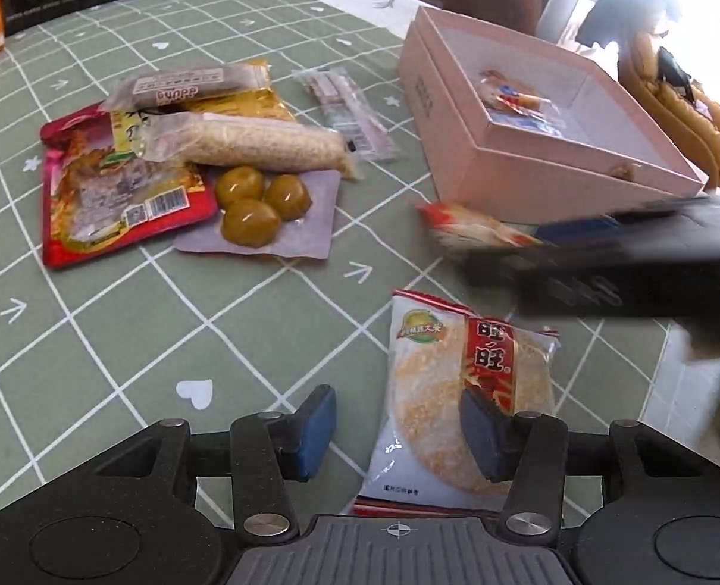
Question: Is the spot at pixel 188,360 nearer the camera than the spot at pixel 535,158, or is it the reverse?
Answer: The spot at pixel 188,360

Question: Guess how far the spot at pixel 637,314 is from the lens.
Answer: 11.5 cm

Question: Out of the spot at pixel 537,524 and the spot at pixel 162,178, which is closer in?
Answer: The spot at pixel 537,524

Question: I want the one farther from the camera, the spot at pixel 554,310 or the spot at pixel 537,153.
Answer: The spot at pixel 537,153

